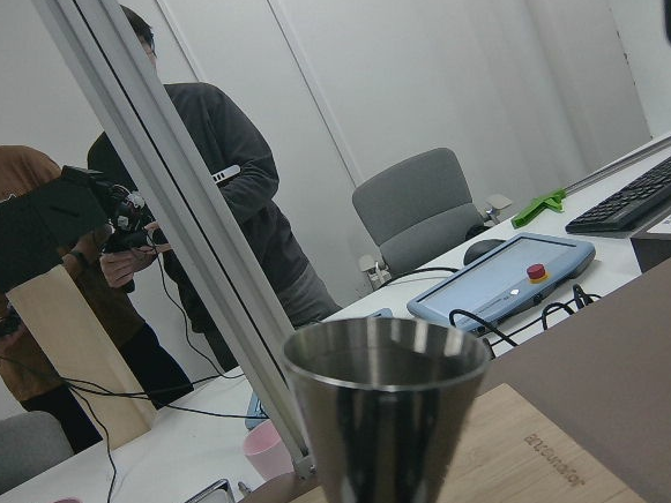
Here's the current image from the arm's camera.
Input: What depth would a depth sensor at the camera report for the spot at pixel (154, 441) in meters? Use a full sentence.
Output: The camera's distance to the spot at pixel (154, 441) comes out to 1.09 metres.
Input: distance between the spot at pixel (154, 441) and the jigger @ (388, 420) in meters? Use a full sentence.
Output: The actual distance between the spot at pixel (154, 441) and the jigger @ (388, 420) is close to 1.09 metres.
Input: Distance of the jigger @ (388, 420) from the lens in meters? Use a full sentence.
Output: The jigger @ (388, 420) is at a depth of 0.13 metres.
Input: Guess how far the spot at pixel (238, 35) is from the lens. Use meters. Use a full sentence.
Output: The camera is separated from the spot at pixel (238, 35) by 2.30 metres.
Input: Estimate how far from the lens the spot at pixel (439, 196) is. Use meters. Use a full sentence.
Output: The spot at pixel (439, 196) appears at a camera distance of 2.11 metres.
